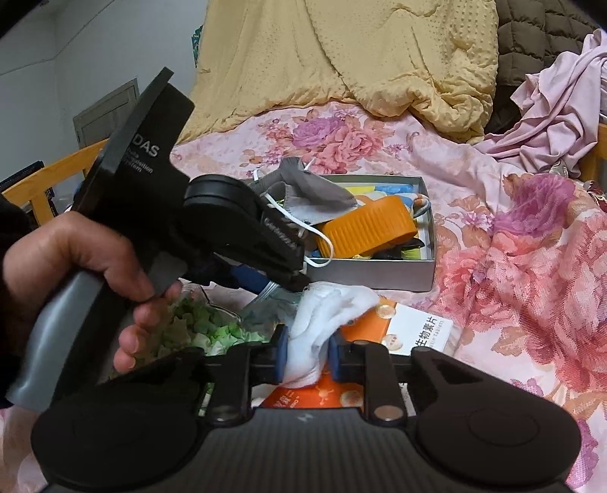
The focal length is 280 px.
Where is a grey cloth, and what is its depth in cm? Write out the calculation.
Pixel: (313, 199)
Edge pixels: (291, 213), (316, 175)
Size in pixels = √((316 − 291)² + (213 − 175)²) = 45 px
Physical size ≈ 4.3 cm
Depth = focal length × physical size / size in pixels = 280 × 4.3 / 45 = 26.8 cm
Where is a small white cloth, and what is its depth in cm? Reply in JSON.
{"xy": [327, 305], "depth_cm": 14.1}
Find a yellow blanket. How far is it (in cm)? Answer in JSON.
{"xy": [389, 57], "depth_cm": 65.5}
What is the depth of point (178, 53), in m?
1.072
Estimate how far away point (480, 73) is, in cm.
44.6
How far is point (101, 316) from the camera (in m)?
0.106
